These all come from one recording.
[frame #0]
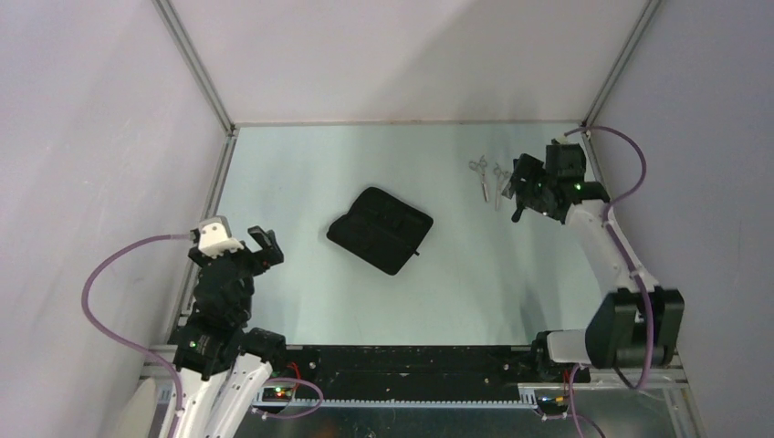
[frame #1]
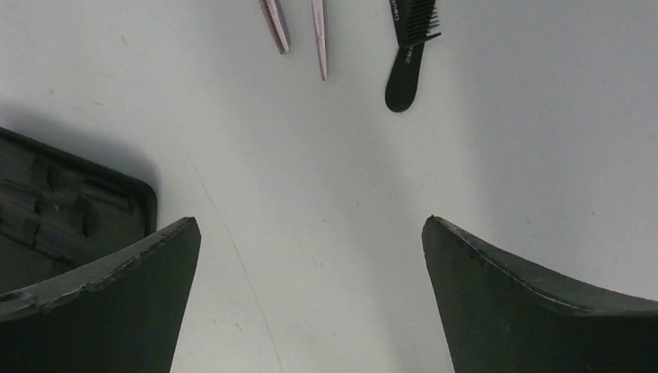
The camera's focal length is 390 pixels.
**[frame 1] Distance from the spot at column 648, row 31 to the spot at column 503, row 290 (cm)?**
23.7 centimeters

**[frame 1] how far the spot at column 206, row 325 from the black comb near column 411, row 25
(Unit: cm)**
31.8 centimeters

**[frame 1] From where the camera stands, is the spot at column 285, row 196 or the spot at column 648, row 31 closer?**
The spot at column 648, row 31

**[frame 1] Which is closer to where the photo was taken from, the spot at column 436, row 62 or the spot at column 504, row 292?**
The spot at column 504, row 292

